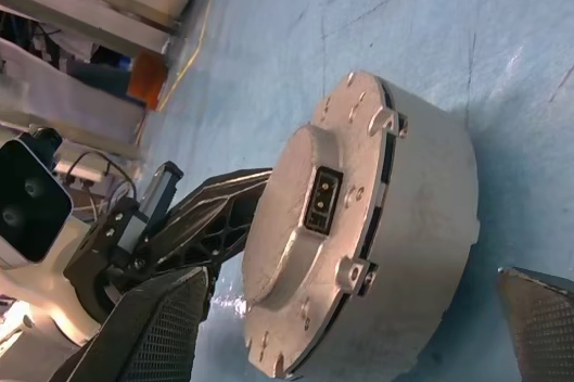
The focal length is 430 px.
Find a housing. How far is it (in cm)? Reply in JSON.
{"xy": [416, 254], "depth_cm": 9.4}
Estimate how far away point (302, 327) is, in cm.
10.3
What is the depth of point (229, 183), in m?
0.164
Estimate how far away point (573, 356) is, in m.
0.072
